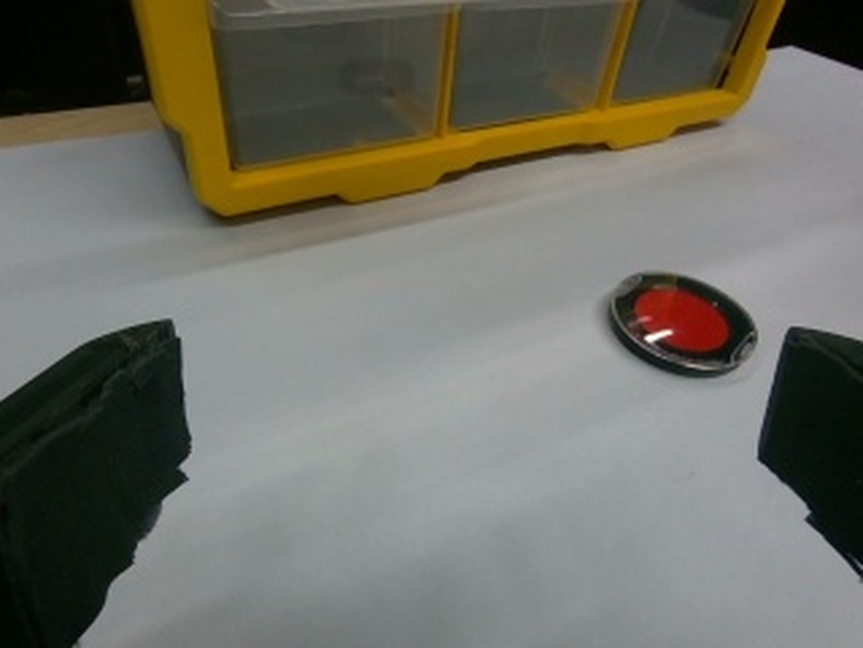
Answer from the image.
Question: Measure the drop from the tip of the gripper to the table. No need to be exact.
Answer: 9 centimetres

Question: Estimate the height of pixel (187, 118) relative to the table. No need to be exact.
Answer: 6 centimetres

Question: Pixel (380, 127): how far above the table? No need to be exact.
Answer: 4 centimetres

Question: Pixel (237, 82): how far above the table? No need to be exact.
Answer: 7 centimetres

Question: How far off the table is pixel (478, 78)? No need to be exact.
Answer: 5 centimetres

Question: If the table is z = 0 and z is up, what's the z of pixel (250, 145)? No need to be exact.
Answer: 4 centimetres

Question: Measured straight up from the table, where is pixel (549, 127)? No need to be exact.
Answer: 2 centimetres

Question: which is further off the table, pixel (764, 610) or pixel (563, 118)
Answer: pixel (563, 118)

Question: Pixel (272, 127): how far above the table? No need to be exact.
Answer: 5 centimetres

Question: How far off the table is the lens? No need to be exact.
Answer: 17 centimetres

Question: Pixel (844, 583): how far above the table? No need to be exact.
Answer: 0 centimetres

